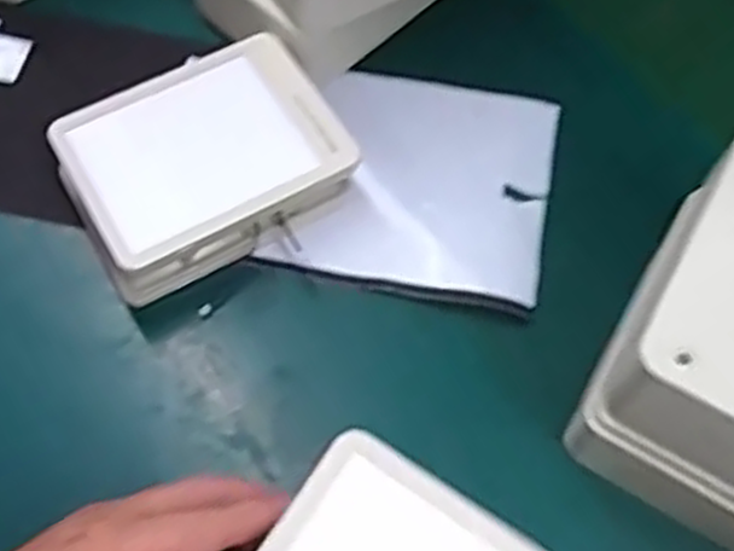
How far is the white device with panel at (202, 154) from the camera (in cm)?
49.9
